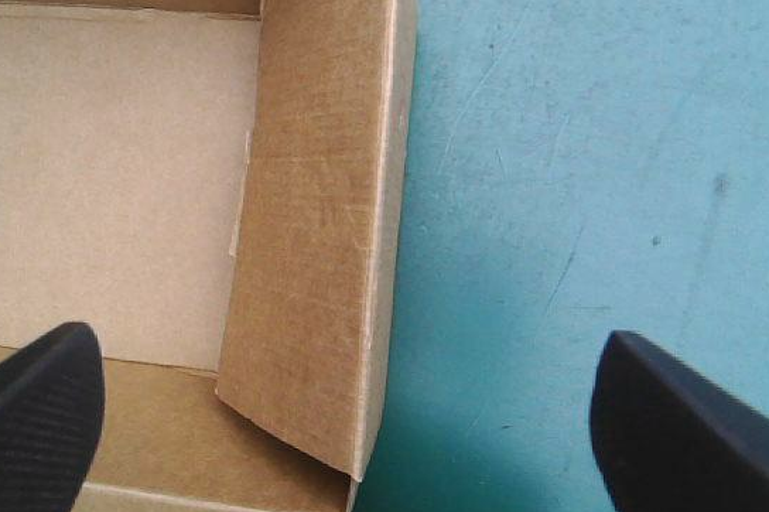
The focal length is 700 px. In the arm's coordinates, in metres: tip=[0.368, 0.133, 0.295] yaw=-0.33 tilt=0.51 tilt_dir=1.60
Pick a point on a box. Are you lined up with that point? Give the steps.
Box: pixel (150, 101)
Spot straight below the gripper: (426, 313)
Offset right in the picture: about -0.140 m
Offset up in the picture: about 0.102 m
Picture right, in the arm's axes = (cos(yaw), sin(yaw)) = (cos(-0.33), sin(-0.33)) = (0.946, -0.324)
Picture up, in the arm's axes = (-sin(yaw), cos(yaw)) = (0.324, 0.946)
Move = offset right * picture right + offset up * picture up = -0.140 * (0.946, -0.324) + 0.102 * (0.324, 0.946) = (-0.099, 0.142) m
Target = tip + move = (0.368, 0.133) + (-0.099, 0.142) = (0.269, 0.275) m
Distance to move = sqrt((-0.099)^2 + 0.142^2) = 0.173 m
Lined up (within 0.02 m)? 0.173 >= 0.02, so no
